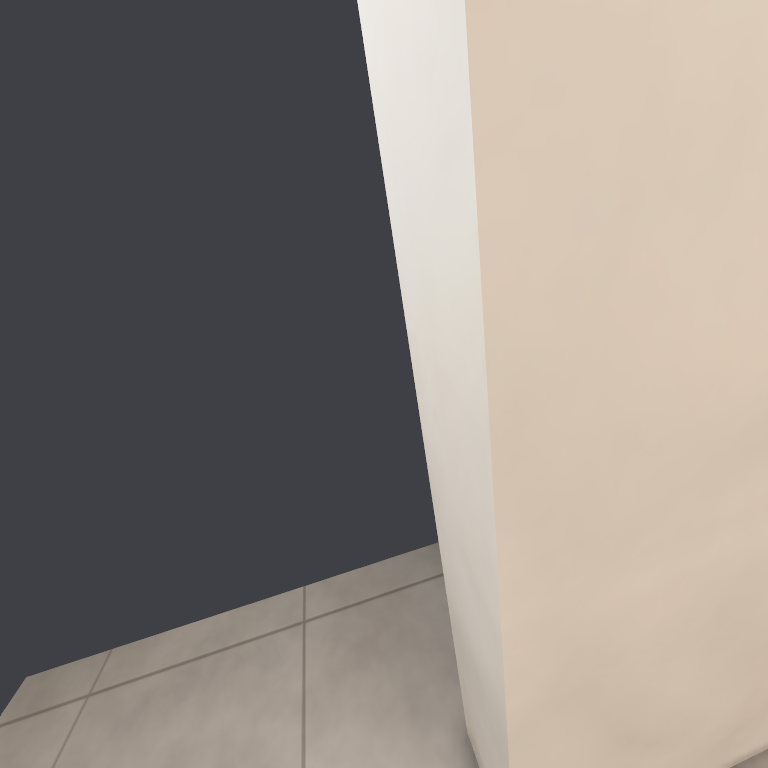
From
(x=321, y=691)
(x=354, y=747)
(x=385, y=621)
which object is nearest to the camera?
(x=354, y=747)

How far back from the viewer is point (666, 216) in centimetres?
16.1

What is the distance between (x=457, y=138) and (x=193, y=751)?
1038 mm

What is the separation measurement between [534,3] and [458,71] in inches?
1.25

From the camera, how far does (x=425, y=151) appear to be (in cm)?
17.6

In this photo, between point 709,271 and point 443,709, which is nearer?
point 709,271

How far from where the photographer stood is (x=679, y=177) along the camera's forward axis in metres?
0.16

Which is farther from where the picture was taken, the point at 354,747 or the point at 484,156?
the point at 354,747

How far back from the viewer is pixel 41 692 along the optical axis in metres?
0.78

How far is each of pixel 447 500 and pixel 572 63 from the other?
0.30 meters

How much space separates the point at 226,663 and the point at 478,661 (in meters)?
0.72

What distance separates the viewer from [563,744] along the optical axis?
34.6 centimetres

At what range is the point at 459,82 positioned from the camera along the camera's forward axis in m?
0.13

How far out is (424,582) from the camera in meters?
0.87

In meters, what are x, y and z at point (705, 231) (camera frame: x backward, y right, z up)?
(-0.169, 0.166, 0.079)

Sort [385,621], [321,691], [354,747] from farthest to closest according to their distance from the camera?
[385,621] > [321,691] > [354,747]

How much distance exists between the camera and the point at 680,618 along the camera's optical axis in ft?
1.01

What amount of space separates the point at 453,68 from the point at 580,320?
0.413ft

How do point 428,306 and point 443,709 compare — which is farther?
point 443,709

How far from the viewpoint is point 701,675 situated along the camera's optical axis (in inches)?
14.29

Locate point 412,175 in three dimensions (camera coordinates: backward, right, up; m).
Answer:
(-0.202, 0.018, 0.128)

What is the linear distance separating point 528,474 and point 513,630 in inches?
5.76

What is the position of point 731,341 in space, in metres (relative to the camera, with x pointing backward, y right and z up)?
(-0.200, 0.211, 0.026)
